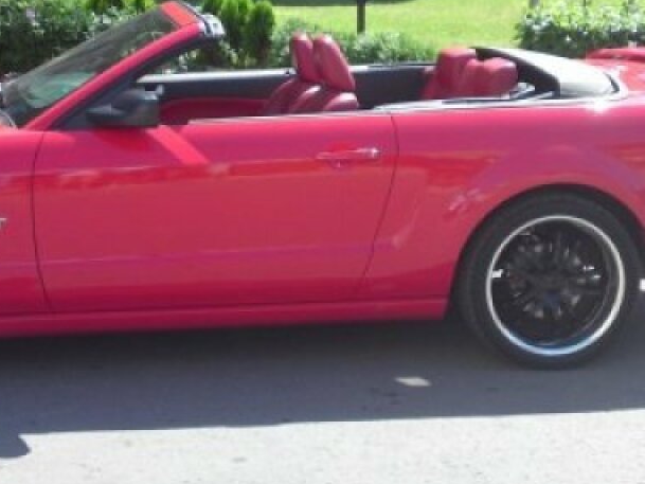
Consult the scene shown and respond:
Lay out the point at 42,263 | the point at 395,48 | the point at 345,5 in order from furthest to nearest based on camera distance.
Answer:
the point at 345,5 > the point at 395,48 > the point at 42,263

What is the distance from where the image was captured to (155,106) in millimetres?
5118

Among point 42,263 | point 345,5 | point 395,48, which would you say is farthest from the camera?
point 345,5

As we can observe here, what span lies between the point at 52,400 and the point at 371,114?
1.69 meters

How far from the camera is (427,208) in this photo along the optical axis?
5.38 meters

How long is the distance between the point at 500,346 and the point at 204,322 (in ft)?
3.97

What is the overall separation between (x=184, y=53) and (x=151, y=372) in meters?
1.31

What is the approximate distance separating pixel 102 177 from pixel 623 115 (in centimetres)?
217

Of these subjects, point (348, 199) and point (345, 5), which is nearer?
point (348, 199)

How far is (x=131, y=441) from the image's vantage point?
476 centimetres

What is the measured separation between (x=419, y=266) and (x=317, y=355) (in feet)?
2.16

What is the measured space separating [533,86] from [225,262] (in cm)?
166

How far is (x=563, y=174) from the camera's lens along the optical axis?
544 cm

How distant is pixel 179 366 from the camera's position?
554cm

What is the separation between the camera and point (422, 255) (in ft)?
17.8

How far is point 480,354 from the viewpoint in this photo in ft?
19.1

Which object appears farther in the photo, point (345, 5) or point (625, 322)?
point (345, 5)

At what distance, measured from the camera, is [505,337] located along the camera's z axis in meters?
5.53

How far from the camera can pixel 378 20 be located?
19.7 meters

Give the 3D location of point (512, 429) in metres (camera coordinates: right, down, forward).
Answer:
(0.69, 0.68, 4.98)

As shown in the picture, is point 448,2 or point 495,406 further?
point 448,2

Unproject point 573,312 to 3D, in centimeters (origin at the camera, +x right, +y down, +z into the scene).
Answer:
(103, 29, 562)

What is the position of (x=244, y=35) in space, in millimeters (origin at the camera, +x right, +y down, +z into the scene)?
(-662, -1749, 11239)
